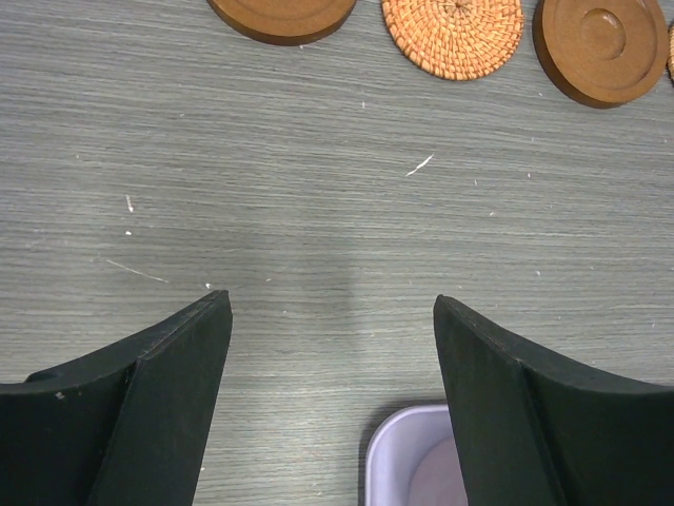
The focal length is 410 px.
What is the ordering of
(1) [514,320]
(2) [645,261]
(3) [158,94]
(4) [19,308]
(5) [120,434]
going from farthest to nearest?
(2) [645,261], (1) [514,320], (3) [158,94], (4) [19,308], (5) [120,434]

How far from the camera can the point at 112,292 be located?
0.24 meters

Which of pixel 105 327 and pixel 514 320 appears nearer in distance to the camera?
pixel 105 327

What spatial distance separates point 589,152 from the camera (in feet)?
1.00

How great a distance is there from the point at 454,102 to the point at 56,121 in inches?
10.02

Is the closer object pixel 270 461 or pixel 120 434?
pixel 120 434

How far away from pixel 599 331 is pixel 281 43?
299 millimetres

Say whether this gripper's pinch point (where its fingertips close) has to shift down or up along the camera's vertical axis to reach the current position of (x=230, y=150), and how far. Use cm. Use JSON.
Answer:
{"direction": "up", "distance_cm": 8.2}

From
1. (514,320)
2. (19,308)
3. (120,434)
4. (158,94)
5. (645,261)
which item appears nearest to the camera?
(120,434)

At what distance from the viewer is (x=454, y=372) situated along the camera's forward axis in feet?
0.40

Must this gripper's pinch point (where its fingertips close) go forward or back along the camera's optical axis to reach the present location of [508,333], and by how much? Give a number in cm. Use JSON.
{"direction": "back", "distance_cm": 4.4}

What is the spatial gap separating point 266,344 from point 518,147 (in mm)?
222

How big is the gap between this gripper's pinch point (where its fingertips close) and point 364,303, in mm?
119

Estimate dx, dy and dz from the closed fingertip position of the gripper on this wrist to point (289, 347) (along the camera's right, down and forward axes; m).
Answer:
(-0.028, 0.040, 0.106)

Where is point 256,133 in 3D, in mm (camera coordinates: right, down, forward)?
(-51, -77, 262)

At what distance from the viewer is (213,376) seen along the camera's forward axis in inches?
5.02

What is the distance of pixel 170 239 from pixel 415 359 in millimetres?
172

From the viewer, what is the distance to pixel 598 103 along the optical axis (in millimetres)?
305

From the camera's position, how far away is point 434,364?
27.2 cm

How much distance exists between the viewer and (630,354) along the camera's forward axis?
0.30 meters

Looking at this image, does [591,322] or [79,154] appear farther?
[591,322]

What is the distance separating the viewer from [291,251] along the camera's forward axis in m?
0.26

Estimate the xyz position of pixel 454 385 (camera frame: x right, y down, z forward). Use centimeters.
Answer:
(3.5, 3.9, 12.2)

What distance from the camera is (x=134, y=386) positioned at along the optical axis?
7.9 cm

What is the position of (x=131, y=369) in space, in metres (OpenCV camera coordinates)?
(-0.040, 0.022, 0.080)

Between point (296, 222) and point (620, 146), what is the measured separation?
0.839 feet

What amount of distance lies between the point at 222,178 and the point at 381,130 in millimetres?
110
